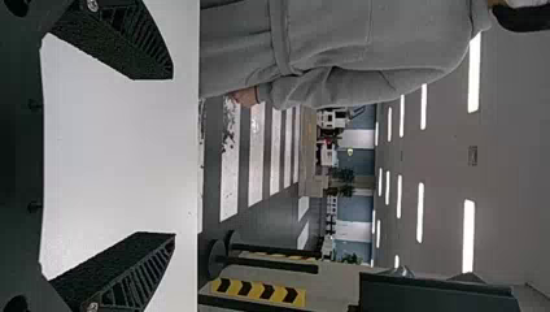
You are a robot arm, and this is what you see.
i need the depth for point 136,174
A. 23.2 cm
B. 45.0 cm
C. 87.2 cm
B

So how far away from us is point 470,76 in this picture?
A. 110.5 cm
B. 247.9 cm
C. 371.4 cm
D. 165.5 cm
C

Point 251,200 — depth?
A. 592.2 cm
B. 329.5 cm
B

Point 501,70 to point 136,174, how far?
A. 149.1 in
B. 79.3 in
A

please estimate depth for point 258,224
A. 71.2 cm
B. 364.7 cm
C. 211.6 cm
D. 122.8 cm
B

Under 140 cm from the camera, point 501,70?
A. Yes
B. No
B

